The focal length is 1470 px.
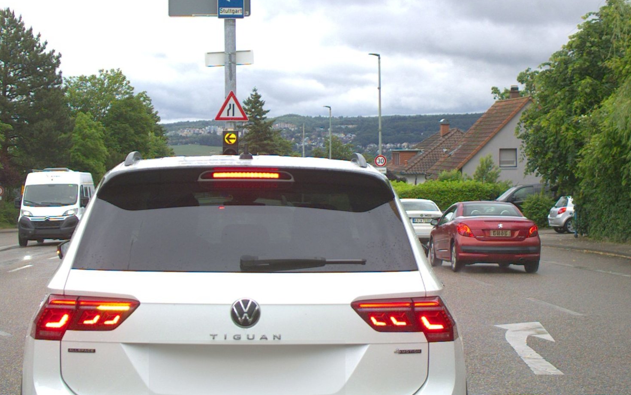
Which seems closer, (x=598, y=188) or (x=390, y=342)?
(x=390, y=342)

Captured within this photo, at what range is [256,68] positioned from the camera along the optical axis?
3542 cm

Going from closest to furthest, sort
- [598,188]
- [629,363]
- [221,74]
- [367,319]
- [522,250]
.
[367,319]
[629,363]
[522,250]
[221,74]
[598,188]

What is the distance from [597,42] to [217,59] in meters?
17.3

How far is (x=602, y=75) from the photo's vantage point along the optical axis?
4793 centimetres

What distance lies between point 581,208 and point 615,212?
379 inches

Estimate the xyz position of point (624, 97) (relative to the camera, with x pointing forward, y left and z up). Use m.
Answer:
(40.46, -8.46, 2.72)

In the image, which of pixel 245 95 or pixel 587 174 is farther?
pixel 587 174

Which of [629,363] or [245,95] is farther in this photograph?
[245,95]

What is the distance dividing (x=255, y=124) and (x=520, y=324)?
1913cm

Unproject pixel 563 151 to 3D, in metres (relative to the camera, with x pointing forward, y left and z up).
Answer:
(47.82, -8.05, 1.47)

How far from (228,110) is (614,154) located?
12408 mm

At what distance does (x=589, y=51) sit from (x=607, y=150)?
6550 millimetres

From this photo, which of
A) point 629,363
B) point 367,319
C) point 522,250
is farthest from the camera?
point 522,250

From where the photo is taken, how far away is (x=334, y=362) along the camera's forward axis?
5.44 m

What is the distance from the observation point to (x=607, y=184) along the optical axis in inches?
1837

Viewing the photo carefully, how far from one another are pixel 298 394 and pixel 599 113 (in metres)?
43.4

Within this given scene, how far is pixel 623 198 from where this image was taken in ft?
145

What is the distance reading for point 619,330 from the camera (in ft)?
54.0

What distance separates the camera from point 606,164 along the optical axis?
42.3 meters

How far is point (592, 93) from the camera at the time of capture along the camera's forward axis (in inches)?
1871

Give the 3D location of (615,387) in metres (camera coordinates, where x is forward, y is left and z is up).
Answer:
(11.77, -2.39, -1.50)

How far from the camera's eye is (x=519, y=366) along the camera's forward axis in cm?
1304
